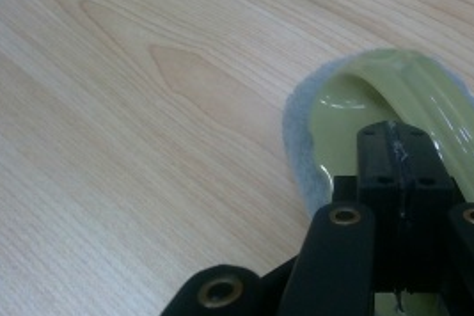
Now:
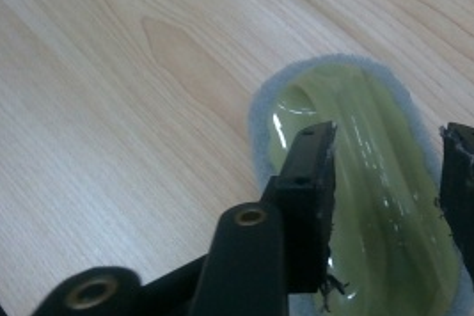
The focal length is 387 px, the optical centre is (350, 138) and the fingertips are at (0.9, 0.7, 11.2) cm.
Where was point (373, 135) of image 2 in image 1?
[463, 119]
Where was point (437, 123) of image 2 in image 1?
out of view
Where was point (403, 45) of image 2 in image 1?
[440, 39]
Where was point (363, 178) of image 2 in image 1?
[461, 168]
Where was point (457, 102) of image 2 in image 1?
out of view
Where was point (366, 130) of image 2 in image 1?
[452, 112]
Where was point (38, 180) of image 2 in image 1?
[39, 238]
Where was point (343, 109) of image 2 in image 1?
[414, 88]
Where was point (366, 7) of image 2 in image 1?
[392, 8]
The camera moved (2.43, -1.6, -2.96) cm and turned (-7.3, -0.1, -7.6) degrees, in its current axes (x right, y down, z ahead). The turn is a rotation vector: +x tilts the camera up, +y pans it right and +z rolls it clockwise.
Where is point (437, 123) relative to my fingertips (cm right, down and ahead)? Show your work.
In image 1: out of view, so can't triangulate
Depth ≈ 20.4 cm
Right of the camera = (x − centre x) × depth / focal length = (437 − 350) × 20.4 / 387 = 4.6 cm
Down from the camera = (y − centre y) × depth / focal length = (123 − 138) × 20.4 / 387 = -0.8 cm
Offset = (right, down, depth) − fingertips = (4.6, -0.8, 20.4) − (0.9, 0.7, 11.2) = (3.7, -1.5, 9.2) cm
Would closing now pinch that exact spot? no
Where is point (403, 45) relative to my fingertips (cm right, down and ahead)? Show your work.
In image 1: (440, 39)
Lens distortion: small
With the camera's turn undone = (440, 39) rotated by (7.3, 0.1, 7.6) degrees = (460, -2)
Disparity in x = 460 − 403 = 57 px
Pixels from centre = 460 − 350 = 110 px
Depth = (focal length × move right − pixels from centre × move ahead) / disparity = (387 × 2.43 − 110 × (-2.96)) / 57 = (940.41 − (-325.6)) / 57 = 1266.01 / 57 = 22.2 cm
Right of the camera = (x − centre x) × depth / focal length = (403 − 350) × 22.2 / 387 = 3.0 cm
Down from the camera = (y − centre y) × depth / focal length = (45 − 138) × 22.2 / 387 = -5.3 cm
Offset = (right, down, depth) − fingertips = (3.0, -5.3, 22.2) − (0.9, 0.7, 11.2) = (2.1, -6.0, 11.0) cm
Would closing now pinch that exact spot? no
